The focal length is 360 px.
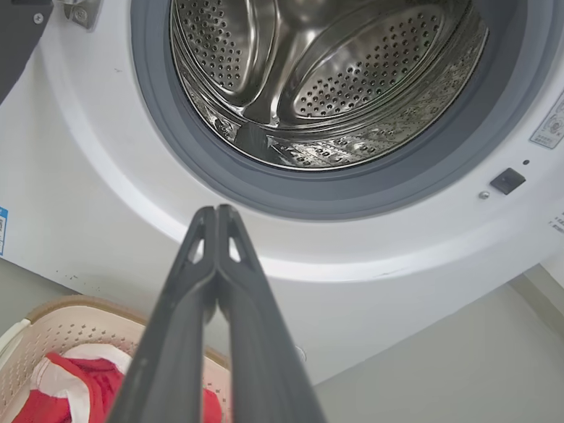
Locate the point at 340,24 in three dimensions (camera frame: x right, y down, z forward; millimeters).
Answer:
(104, -335, 643)

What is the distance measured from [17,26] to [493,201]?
442mm

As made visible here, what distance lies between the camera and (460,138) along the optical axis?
35.1cm

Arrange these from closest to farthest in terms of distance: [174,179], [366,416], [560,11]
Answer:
[560,11] → [174,179] → [366,416]

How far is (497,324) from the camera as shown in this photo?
1261 mm

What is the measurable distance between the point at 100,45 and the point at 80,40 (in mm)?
20

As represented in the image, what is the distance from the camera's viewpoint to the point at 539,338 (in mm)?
1369

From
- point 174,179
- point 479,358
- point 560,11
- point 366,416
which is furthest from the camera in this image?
point 479,358

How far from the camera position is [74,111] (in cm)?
32.4

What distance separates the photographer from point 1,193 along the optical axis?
382 millimetres

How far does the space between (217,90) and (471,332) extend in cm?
99.9

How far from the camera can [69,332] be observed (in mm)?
409

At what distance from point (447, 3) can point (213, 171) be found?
0.533 metres

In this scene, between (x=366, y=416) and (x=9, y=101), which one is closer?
(x=9, y=101)

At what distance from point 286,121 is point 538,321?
130.4 centimetres

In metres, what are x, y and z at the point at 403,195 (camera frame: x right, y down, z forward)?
(0.121, -0.017, 0.386)

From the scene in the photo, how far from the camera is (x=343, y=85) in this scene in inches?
28.62

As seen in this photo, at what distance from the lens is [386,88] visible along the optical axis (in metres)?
0.734

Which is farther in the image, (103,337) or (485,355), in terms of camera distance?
(485,355)

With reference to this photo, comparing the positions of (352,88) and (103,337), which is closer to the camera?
(103,337)

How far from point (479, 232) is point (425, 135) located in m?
0.116

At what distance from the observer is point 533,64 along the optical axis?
300 mm

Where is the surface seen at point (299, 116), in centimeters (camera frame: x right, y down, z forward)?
(3.5, -20.3, 76.8)
